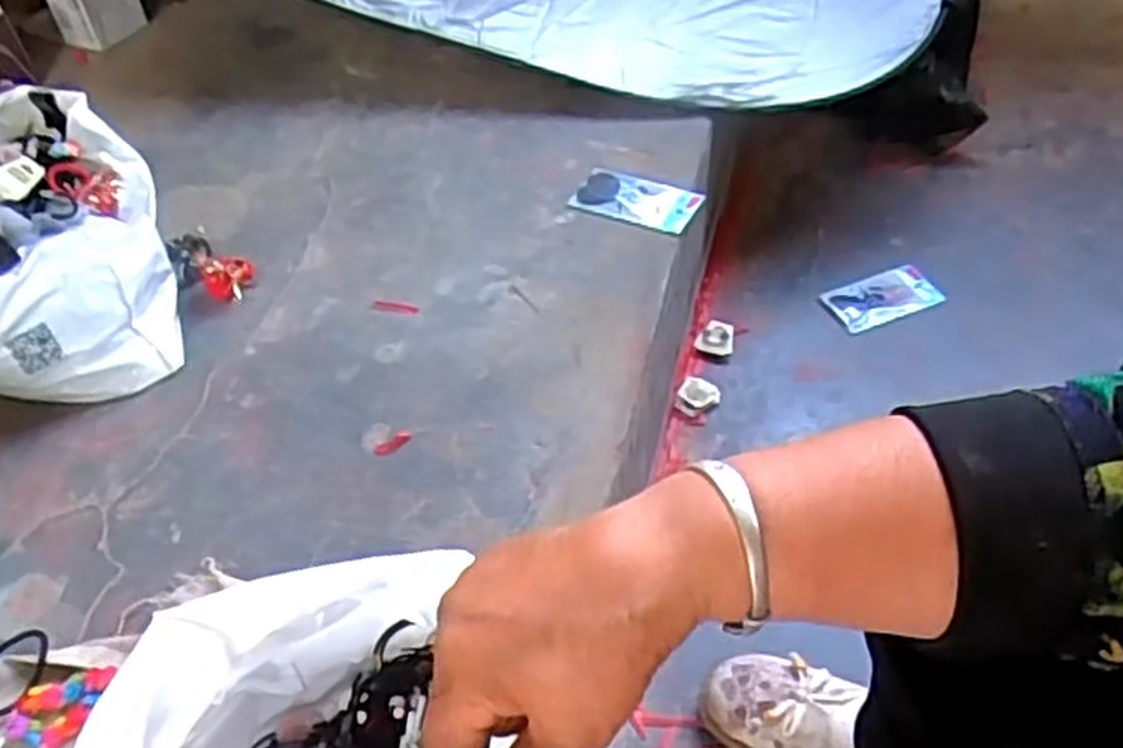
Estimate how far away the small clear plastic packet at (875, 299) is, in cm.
116.2
